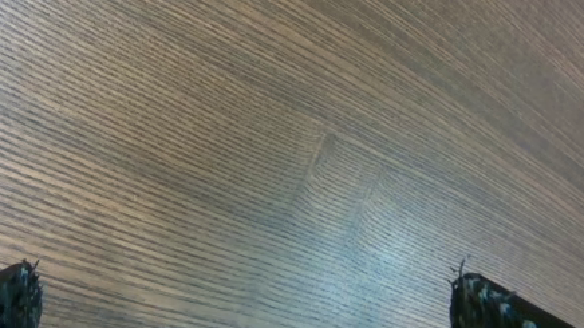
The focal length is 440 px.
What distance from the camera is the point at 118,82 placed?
15.2 cm

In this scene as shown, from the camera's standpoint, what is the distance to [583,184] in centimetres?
30.5

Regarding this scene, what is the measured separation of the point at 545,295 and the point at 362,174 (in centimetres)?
17.4

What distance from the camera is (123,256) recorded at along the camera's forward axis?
0.529 feet

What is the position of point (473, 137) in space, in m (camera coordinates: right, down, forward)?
(0.099, -0.015, 0.247)

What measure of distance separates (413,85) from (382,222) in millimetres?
70

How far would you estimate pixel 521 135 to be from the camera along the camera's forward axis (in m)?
0.268

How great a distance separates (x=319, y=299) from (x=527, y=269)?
153 millimetres

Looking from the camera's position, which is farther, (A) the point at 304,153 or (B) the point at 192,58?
(A) the point at 304,153

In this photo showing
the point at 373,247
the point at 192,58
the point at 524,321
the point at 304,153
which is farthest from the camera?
the point at 373,247

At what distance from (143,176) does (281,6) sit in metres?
0.090

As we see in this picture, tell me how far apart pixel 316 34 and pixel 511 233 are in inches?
6.89

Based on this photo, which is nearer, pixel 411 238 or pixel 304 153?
pixel 304 153

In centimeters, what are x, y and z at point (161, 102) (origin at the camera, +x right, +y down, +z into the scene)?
(-5.0, -2.3, 16.1)

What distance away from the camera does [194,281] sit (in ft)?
0.580

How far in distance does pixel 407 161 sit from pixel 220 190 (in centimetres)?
10.1

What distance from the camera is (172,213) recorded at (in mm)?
168

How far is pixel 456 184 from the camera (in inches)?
9.64

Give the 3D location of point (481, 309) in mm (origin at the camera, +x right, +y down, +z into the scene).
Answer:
(37, 29, 91)

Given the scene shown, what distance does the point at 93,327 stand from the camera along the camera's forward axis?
0.159 meters

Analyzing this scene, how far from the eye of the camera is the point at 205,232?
0.176 meters

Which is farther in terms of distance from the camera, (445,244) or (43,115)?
(445,244)

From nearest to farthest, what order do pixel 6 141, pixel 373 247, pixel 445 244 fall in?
1. pixel 6 141
2. pixel 373 247
3. pixel 445 244
